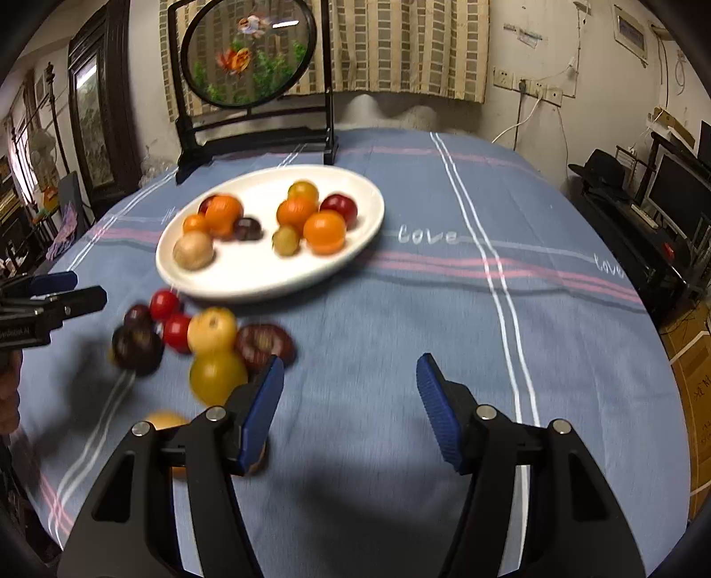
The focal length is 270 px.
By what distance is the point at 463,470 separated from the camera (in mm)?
60

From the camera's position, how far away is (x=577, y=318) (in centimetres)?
18.4

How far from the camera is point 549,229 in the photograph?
27.9 centimetres

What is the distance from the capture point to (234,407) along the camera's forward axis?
76 millimetres

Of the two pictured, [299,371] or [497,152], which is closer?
[299,371]

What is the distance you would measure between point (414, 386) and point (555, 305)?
0.504 ft

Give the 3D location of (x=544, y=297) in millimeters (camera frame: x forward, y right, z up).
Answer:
(204, 174, -6)

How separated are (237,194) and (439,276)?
296mm

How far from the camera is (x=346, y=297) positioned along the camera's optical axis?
22.4 centimetres

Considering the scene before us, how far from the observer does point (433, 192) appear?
345mm

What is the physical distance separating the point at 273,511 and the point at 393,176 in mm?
423

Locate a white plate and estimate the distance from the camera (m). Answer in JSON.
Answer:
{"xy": [355, 248], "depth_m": 0.217}

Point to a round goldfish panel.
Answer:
[249, 53]

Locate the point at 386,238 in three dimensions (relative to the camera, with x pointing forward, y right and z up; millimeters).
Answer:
(278, 36, 54)

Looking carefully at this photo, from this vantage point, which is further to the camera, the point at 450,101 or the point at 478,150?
the point at 450,101

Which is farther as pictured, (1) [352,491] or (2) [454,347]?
(2) [454,347]

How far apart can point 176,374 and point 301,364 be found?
103 millimetres

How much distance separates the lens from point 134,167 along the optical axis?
1.085m

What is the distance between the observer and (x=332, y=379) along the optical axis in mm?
173
